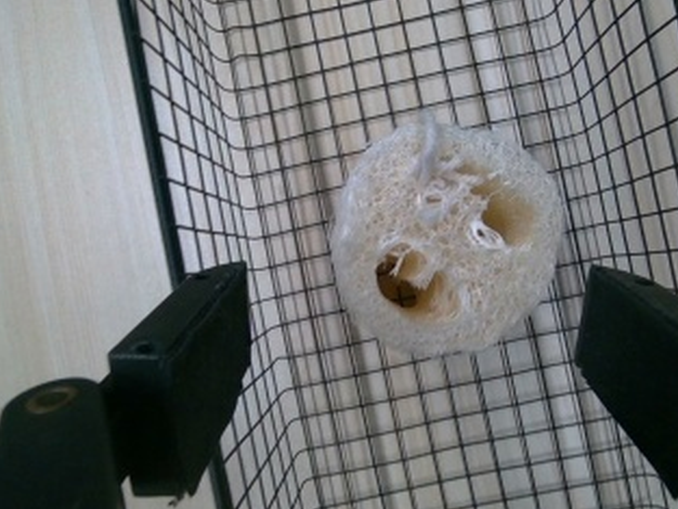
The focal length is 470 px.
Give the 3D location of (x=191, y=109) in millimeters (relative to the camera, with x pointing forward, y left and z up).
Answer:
(211, 64, 64)

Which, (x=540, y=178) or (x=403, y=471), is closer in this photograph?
(x=540, y=178)

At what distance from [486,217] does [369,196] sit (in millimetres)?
32

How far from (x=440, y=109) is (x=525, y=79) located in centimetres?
3.8

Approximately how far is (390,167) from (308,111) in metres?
0.104

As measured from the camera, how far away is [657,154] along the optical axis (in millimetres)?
188

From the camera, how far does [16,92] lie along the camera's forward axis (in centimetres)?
21.9

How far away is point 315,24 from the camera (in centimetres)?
20.5

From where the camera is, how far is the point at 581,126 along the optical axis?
192 mm

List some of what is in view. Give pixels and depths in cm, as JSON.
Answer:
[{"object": "loofah", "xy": [447, 241], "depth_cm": 11.9}, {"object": "basket floor", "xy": [235, 126], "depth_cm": 20.9}]

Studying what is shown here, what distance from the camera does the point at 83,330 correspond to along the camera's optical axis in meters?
0.215

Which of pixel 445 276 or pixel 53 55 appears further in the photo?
pixel 53 55

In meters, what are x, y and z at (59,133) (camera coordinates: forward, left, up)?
(0.217, 0.124, 0.054)

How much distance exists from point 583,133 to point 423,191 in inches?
4.54

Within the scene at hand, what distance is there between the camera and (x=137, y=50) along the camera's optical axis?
0.128 m

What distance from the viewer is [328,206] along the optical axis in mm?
204

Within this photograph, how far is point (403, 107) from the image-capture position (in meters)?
0.201

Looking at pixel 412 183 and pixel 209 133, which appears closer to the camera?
pixel 412 183
